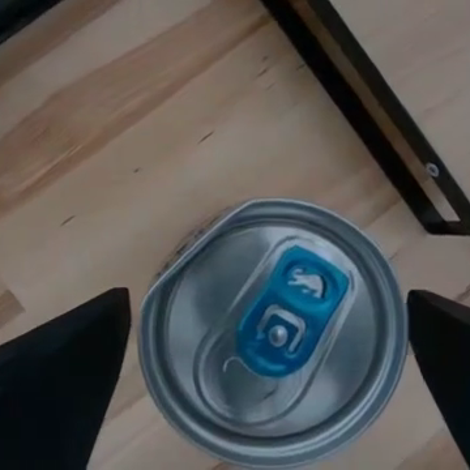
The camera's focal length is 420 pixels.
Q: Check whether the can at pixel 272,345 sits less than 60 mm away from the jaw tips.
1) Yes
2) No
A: 1
